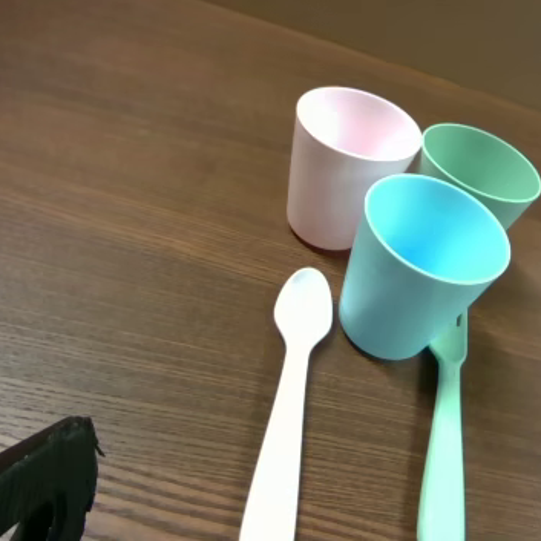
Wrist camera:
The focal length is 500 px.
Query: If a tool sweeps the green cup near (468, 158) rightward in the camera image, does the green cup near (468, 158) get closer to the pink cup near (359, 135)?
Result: No
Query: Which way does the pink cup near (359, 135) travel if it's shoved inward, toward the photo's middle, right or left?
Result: Left
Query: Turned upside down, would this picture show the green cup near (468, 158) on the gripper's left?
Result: Yes
